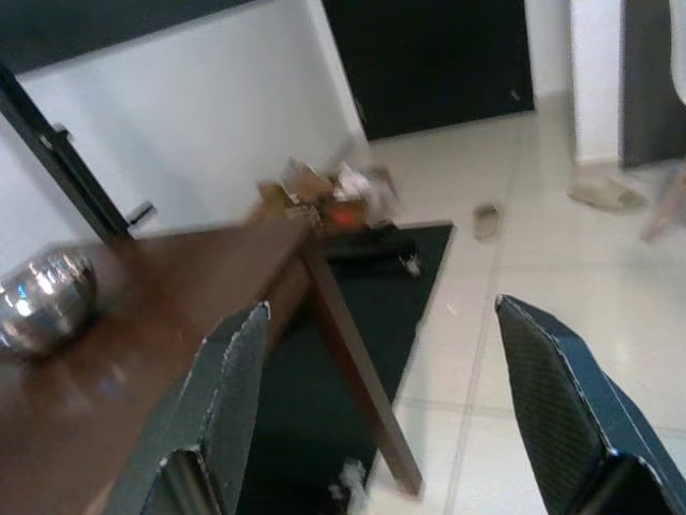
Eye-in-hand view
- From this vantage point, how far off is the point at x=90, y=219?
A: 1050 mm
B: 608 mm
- A
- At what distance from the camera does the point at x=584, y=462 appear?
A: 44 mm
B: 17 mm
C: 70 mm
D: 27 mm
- C
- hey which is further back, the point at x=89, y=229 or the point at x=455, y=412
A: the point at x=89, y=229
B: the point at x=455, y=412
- A
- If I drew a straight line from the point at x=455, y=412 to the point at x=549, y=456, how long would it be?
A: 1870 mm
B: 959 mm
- B
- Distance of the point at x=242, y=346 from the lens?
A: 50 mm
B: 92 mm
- B
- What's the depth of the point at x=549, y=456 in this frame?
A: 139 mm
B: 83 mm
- B
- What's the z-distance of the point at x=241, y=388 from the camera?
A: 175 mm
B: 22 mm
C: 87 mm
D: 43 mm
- C
